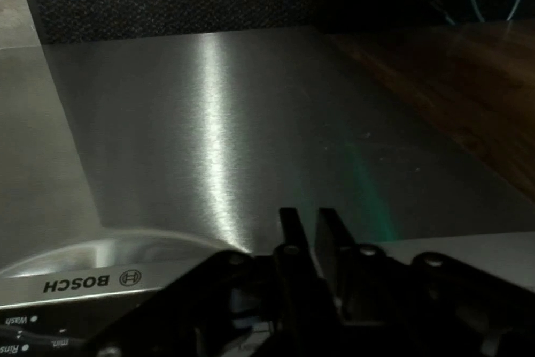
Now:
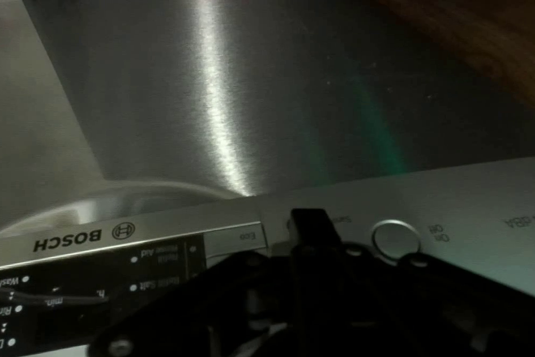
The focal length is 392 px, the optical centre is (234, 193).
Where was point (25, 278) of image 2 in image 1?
[34, 318]
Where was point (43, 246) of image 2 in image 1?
[52, 287]
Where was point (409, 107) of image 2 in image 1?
[400, 177]
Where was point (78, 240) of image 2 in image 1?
[86, 283]
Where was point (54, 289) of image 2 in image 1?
[61, 330]
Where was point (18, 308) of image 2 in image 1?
[25, 347]
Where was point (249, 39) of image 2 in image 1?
[254, 101]
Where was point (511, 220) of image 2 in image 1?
hidden
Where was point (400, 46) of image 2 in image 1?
[392, 119]
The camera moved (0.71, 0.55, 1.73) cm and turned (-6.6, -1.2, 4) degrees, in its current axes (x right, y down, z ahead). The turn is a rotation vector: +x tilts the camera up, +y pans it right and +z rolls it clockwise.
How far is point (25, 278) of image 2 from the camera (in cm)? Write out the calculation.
Same point in image 1: (34, 318)
Lens distortion: small
Corrected for the turn = (34, 318) rotated by (6.6, 1.2, -4) degrees = (57, 282)
Shift in x = 57 − 25 = 32 px
Pixels from centre = 57 − 234 = -177 px
Depth = (focal length × move right − pixels from centre × move ahead) / shift = (392 × 0.71 − (-177) × 1.73) / 32 = (278.32 − (-306.21)) / 32 = 584.53 / 32 = 18.3 cm
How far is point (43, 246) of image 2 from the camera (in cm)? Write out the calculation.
Same point in image 1: (52, 287)
Lens distortion: small
Corrected for the turn = (52, 287) rotated by (6.6, 1.2, -4) degrees = (71, 251)
Shift in x = 71 − 43 = 28 px
Pixels from centre = 71 − 234 = -163 px
Depth = (focal length × move right − pixels from centre × move ahead) / shift = (392 × 0.71 − (-163) × 1.73) / 28 = (278.32 − (-281.99)) / 28 = 560.31 / 28 = 20.0 cm
